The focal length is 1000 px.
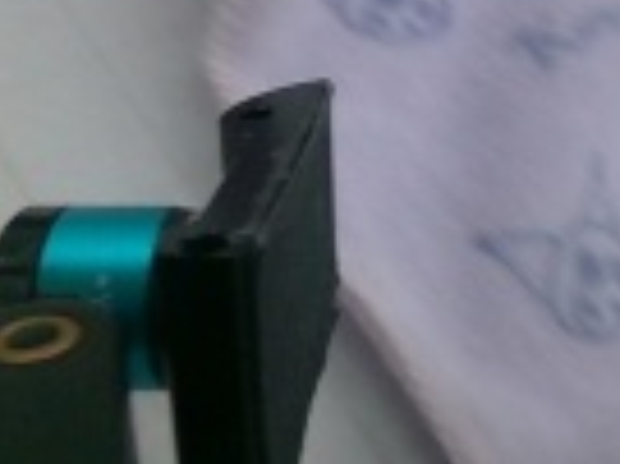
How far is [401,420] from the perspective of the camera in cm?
12.6

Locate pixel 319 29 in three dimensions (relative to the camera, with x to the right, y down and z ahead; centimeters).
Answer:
(0.2, -3.2, 15.8)

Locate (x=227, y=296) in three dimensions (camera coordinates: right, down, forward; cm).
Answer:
(-0.5, 0.4, 7.2)

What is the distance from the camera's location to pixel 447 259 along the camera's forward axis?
0.138 metres

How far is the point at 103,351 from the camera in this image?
71 mm

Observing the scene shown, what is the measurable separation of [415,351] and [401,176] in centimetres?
3.5

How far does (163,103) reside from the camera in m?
0.150

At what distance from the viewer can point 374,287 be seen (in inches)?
4.85

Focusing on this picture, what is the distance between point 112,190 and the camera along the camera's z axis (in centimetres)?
14.1

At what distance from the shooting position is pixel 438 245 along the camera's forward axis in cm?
14.0

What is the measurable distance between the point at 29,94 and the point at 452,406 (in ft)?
0.238

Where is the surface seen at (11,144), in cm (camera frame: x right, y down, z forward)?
(-4.0, -1.2, 14.1)

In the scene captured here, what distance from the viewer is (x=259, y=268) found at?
0.073 meters

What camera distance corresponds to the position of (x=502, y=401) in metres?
0.121
